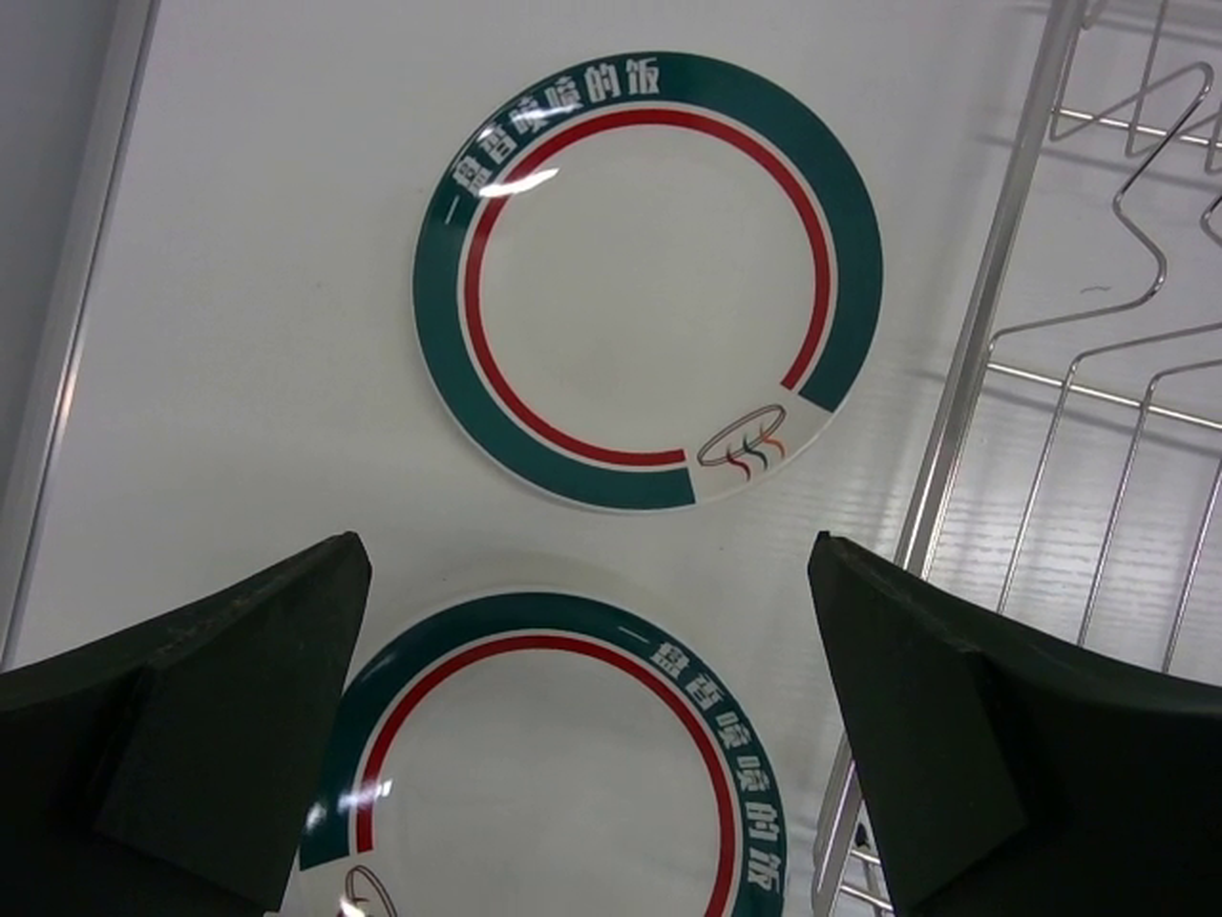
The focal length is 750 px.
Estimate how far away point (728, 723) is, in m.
0.292
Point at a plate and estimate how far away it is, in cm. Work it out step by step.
Position in the image: (646, 281)
Endpoints: (415, 280), (881, 280)
Size in pixels = 881 − 415 = 466 px
Actual size ≈ 20.3 cm
Distance from the camera = focal length × actual size / size in pixels = 750 × 20.3 / 466 = 32.7 cm
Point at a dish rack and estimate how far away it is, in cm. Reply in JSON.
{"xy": [1072, 476], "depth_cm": 30.3}
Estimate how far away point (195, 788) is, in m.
0.089
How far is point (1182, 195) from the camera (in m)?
0.309
